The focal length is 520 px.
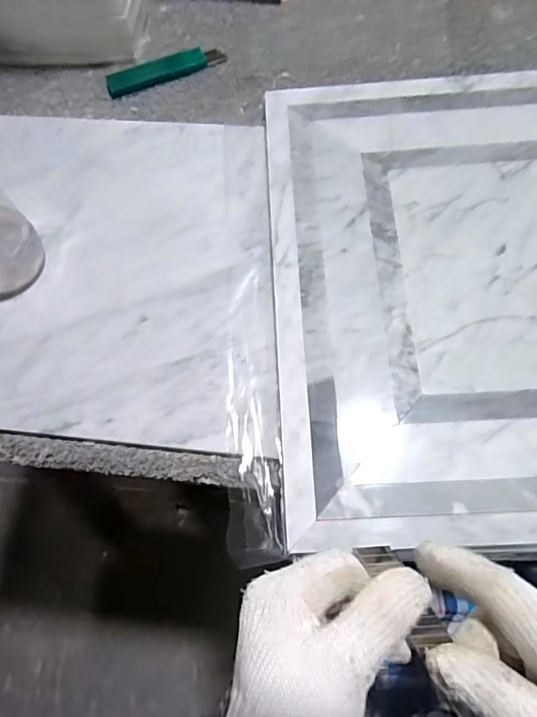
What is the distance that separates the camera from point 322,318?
393 millimetres

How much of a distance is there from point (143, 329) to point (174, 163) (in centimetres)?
16.8

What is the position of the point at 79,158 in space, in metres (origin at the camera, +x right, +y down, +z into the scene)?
(-0.178, -0.189, 0.490)

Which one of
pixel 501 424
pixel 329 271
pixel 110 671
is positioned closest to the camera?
pixel 501 424

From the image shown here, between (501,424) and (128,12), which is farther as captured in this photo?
(128,12)

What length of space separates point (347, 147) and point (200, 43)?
0.224 metres

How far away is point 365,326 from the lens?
1.269ft

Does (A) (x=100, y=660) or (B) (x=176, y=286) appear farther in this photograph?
(A) (x=100, y=660)

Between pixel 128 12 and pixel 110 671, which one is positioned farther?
pixel 110 671

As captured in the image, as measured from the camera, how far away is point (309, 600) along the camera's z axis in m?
0.249

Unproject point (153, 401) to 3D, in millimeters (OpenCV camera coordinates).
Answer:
(-86, 32, 391)

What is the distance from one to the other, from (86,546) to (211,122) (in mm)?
961

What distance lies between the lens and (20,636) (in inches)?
42.81

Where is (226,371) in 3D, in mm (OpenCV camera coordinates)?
(-32, 10, 392)

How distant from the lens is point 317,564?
10.14 inches

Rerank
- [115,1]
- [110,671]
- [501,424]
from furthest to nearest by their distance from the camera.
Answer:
1. [110,671]
2. [115,1]
3. [501,424]

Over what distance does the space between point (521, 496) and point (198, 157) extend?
0.381 meters

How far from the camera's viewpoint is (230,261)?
1.422ft

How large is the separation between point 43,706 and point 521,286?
3.837 ft

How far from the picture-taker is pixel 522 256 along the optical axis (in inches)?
15.85

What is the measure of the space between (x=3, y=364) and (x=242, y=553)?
0.777 feet

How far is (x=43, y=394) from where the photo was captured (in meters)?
0.400

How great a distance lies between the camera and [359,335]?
1.264 ft
